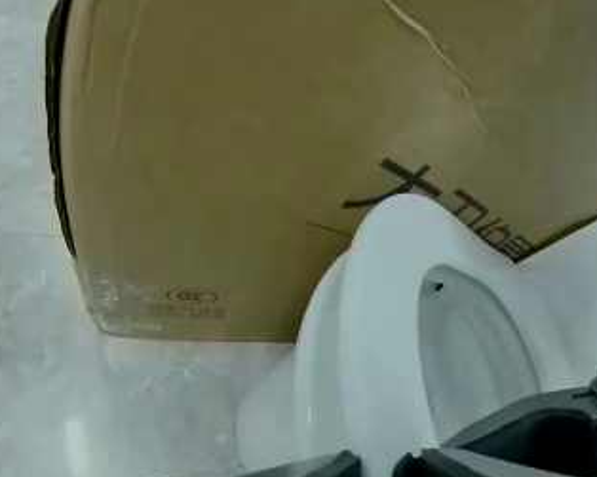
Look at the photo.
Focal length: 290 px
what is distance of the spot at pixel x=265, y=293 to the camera 38.5cm
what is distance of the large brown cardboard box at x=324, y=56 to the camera 16.3cm
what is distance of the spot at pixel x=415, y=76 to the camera 17.1cm
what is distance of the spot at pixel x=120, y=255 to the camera 29.1cm
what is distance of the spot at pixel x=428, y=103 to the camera 18.5cm
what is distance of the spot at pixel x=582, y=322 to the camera 26.8cm
